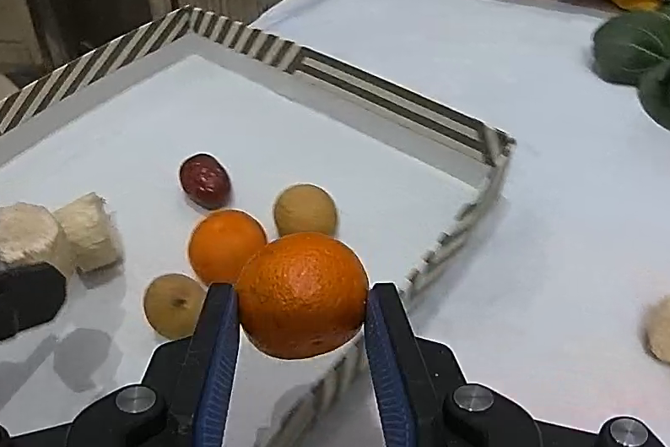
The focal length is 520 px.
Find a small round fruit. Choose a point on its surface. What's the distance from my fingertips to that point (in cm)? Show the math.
Where the fingertips would meet: at (297, 312), depth ≈ 12.9 cm
Small round fruit: at (304, 207), depth ≈ 20.5 cm
Ahead = object depth - fingertip depth = 20.5 - 12.9 = 7.6 cm
Right of the fingertips ≈ 0.3 cm
Down from the fingertips ≈ -2.1 cm
Distance = sqrt(ahead^2 + right^2 + down^2) = sqrt(7.6^2 + 0.3^2 + (-2.1)^2) = 7.9 cm
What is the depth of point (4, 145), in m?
0.26
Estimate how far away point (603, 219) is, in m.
0.23
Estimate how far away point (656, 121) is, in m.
0.28
